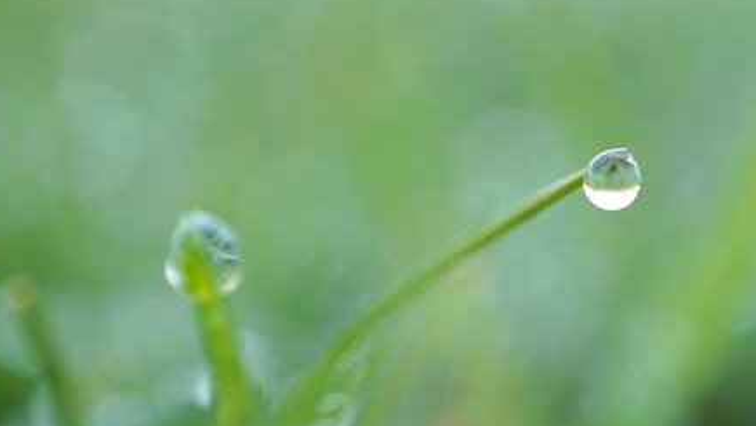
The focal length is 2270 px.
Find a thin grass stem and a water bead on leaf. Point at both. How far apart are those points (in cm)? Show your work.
Thin grass stem: pixel (414, 291), depth ≈ 7.0 cm
Water bead on leaf: pixel (204, 258), depth ≈ 6.9 cm
Offset across the image ≈ 0.6 cm
Depth offset = 7.0 - 6.9 = 0.1 cm
Distance = √(offset across the image² + depth offset²) = √(0.6² + 0.1²) = 0.6 cm
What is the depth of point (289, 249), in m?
0.122
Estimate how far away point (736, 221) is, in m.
0.100
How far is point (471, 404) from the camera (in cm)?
9.9
